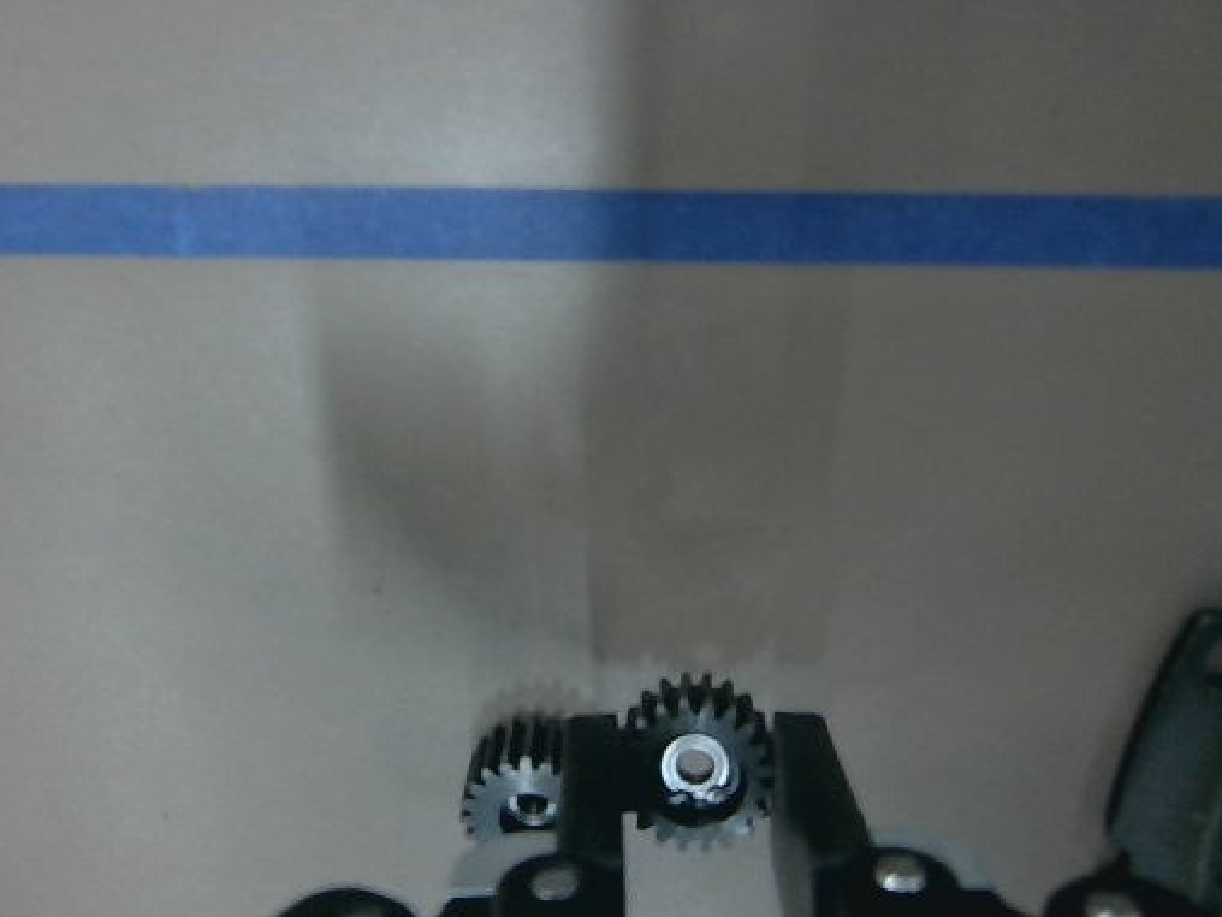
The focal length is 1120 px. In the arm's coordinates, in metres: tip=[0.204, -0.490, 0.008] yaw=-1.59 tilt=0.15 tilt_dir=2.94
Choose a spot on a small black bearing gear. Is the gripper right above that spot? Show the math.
Small black bearing gear: pixel (691, 759)
Going straight down, the gripper lands at: (694, 784)
Offset right in the picture ≈ -0.001 m
Offset up in the picture ≈ 0.007 m
Picture right, in the arm's axes = (cos(yaw), sin(yaw)) = (cos(-1.59), sin(-1.59)) = (-0.019, -1.000)
Picture up, in the arm's axes = (-sin(yaw), cos(yaw)) = (1.000, -0.019)
Move = offset right · picture right + offset up · picture up = -0.001 · (-0.019, -1.000) + 0.007 · (1.000, -0.019) = (0.007, 0.001) m
New position = tip + move = (0.204, -0.490) + (0.007, 0.001) = (0.211, -0.489) m
Length of the move = √(0.007² + 0.001²) = 0.007 m
Lined up (within 0.02 m)? 0.007 < 0.02, so yes
